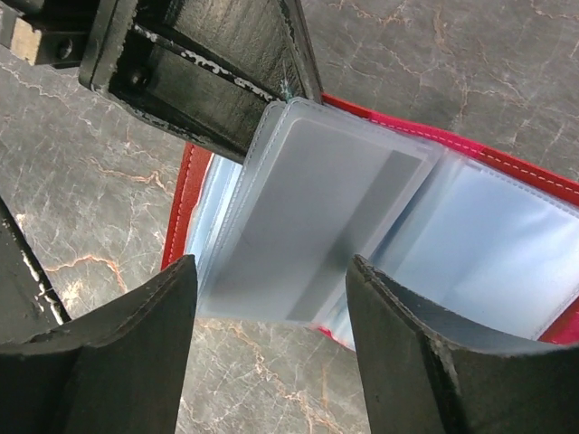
the red cover at (577, 193) depth value (centimeters): 12.6
the red cover at (577, 193) left/right of gripper: right
